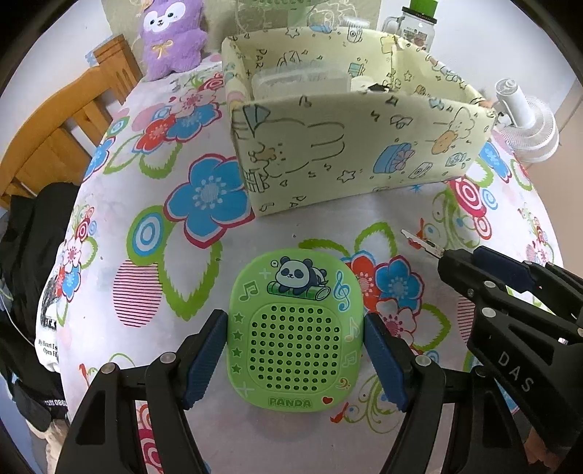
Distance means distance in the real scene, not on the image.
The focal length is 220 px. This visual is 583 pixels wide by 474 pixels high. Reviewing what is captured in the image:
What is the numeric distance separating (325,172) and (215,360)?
0.120 metres

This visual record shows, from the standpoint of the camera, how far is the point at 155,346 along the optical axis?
0.135m

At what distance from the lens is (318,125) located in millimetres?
93

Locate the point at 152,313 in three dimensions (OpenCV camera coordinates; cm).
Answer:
(-10.9, 4.5, 14.3)

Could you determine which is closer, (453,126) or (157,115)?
(453,126)

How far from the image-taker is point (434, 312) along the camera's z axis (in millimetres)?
142

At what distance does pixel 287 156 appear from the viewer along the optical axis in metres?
0.110

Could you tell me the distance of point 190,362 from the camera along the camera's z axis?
7.0cm

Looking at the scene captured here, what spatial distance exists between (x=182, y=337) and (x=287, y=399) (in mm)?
86

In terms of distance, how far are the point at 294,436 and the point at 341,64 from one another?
0.334 meters

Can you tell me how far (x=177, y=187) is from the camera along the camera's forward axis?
0.179 meters

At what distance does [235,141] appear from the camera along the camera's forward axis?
96mm

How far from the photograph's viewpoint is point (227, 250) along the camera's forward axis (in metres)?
0.159

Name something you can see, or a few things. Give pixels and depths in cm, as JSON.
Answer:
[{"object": "green panda speaker", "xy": [294, 332], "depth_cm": 10.9}, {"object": "flowered worktop", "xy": [145, 233], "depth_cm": 16.5}]

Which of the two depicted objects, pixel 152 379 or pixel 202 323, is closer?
pixel 152 379

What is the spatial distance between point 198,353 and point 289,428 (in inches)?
3.75

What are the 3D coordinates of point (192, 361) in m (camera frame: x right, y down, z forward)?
(-0.038, 0.040, 0.071)

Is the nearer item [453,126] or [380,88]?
[453,126]
